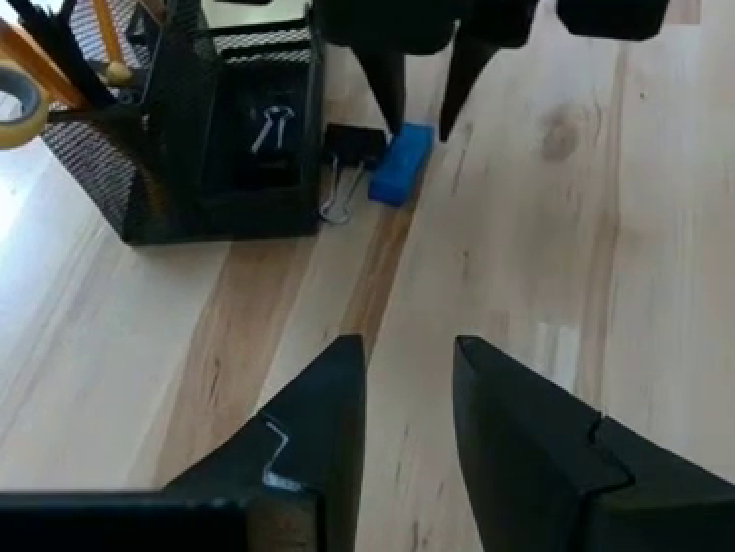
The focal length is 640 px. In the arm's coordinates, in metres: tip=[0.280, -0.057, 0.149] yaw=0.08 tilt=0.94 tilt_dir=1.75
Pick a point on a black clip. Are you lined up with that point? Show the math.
Black clip: at (272, 125)
Where the gripper would land if lowered straight down: (444, 540)
Error right in the image ~ -0.079 m
Error up in the image ~ 0.211 m
Image right, in the arm's axes = (cos(yaw), sin(yaw)) = (cos(0.08), sin(0.08)) = (0.997, 0.080)
Image up, in the arm's axes = (-sin(yaw), cos(yaw)) = (-0.080, 0.997)
Move = error right * image right + error up * image up = -0.079 * (0.997, 0.080) + 0.211 * (-0.080, 0.997) = (-0.096, 0.204) m
Target = tip + move = (0.280, -0.057) + (-0.096, 0.204) = (0.184, 0.147) m
Length of the move = sqrt((-0.096)**2 + 0.204**2) = 0.225 m
Lined up (within 0.02 m)? 0.225 >= 0.02, so no
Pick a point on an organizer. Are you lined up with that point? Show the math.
Organizer: at (209, 117)
Where the gripper would land if lowered straight down: (444, 540)
Error right in the image ~ -0.109 m
Error up in the image ~ 0.205 m
Image right, in the arm's axes = (cos(yaw), sin(yaw)) = (cos(0.08), sin(0.08)) = (0.997, 0.080)
Image up, in the arm's axes = (-sin(yaw), cos(yaw)) = (-0.080, 0.997)
Move = error right * image right + error up * image up = -0.109 * (0.997, 0.080) + 0.205 * (-0.080, 0.997) = (-0.125, 0.196) m
Target = tip + move = (0.280, -0.057) + (-0.125, 0.196) = (0.155, 0.139) m
Length of the move = sqrt((-0.125)**2 + 0.196**2) = 0.232 m
Lined up (within 0.02 m)? 0.232 >= 0.02, so no
